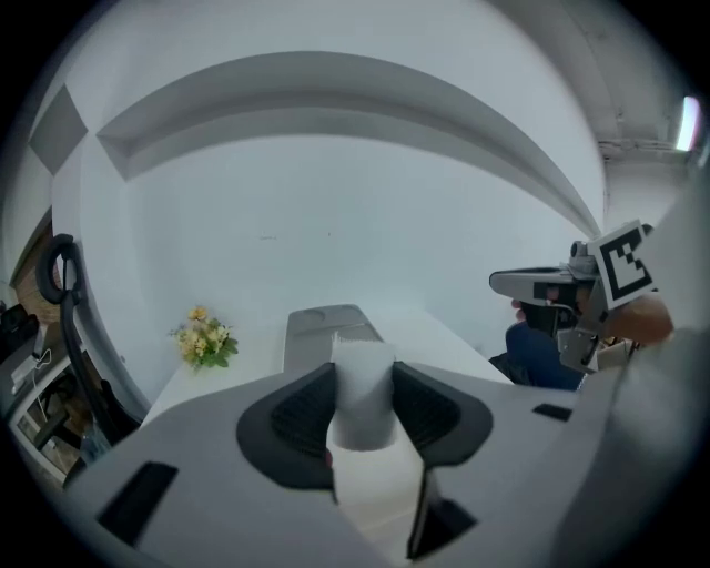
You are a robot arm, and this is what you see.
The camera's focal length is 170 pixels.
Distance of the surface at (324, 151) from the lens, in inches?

15.3 in

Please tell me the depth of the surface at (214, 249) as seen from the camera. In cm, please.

39.7 cm

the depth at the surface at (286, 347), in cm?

31.4 cm

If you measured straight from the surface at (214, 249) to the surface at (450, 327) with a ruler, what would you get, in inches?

37.9 in

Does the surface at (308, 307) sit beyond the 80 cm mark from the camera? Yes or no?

No

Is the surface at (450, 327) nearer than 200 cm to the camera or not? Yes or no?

Yes

